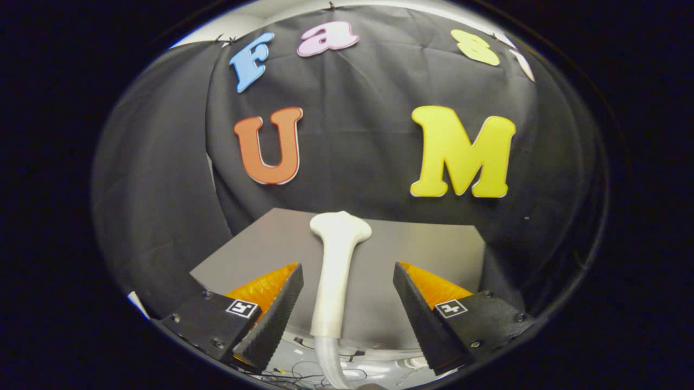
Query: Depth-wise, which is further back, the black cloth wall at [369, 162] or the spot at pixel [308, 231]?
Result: the black cloth wall at [369, 162]
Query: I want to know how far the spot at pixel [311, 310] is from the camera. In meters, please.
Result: 0.147 meters
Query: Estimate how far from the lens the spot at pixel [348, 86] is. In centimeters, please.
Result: 38.5 centimeters
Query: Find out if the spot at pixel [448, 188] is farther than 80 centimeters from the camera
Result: no
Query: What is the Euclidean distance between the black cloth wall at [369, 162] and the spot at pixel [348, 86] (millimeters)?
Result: 263 millimeters
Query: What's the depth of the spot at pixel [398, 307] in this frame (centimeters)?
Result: 15.2 centimeters
